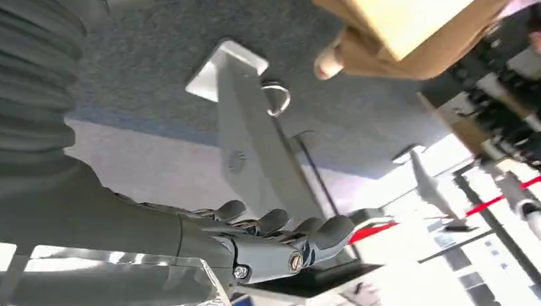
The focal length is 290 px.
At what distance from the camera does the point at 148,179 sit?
1821mm

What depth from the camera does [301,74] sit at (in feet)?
5.096

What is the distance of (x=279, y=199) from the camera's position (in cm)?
93.7

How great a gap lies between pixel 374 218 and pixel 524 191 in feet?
11.729

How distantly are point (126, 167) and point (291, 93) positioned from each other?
1042 mm

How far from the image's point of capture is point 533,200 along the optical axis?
129.6cm

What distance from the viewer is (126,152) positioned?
1540 mm

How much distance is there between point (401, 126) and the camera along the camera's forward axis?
2.612 metres

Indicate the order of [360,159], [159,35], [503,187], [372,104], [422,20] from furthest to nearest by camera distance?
[360,159] > [372,104] > [503,187] > [159,35] > [422,20]

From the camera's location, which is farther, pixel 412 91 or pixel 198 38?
pixel 412 91

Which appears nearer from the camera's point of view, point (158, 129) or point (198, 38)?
point (198, 38)

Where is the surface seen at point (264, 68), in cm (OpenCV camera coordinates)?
(-2.7, -40.2, 138.0)

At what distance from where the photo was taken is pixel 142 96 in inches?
50.43

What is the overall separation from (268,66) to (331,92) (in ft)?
1.754

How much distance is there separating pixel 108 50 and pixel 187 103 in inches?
16.98

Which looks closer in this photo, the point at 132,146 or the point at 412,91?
the point at 132,146

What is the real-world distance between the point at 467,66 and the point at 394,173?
2.275 meters

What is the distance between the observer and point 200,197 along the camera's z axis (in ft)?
7.497

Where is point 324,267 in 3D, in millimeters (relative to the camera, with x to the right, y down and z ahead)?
(151, 323, 807)

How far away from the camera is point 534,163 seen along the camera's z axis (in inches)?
52.38

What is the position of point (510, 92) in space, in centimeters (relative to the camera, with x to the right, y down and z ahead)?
(125.5, -31.5, 151.0)

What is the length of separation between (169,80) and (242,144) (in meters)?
0.489

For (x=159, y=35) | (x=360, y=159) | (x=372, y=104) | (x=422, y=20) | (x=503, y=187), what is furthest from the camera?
(x=360, y=159)
